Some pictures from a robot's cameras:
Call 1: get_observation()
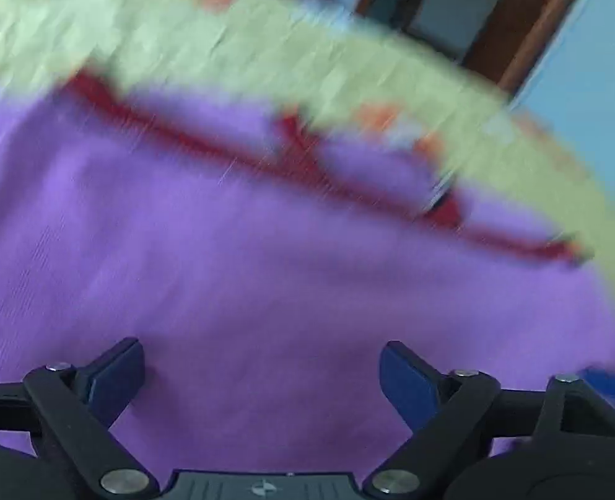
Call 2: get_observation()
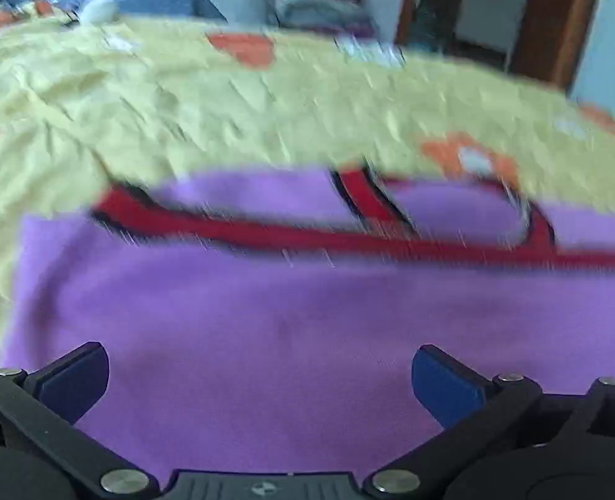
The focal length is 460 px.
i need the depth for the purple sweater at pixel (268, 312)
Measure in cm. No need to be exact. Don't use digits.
twenty-one centimetres
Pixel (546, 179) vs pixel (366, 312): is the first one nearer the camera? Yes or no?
no
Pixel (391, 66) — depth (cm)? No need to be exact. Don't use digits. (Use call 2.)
fifty-nine centimetres
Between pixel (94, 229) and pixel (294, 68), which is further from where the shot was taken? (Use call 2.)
pixel (294, 68)
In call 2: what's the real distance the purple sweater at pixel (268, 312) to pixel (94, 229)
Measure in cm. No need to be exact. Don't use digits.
ten centimetres
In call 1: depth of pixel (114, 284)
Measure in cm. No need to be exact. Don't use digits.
eighteen centimetres
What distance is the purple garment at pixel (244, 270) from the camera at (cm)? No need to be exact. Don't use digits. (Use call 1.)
twenty-one centimetres
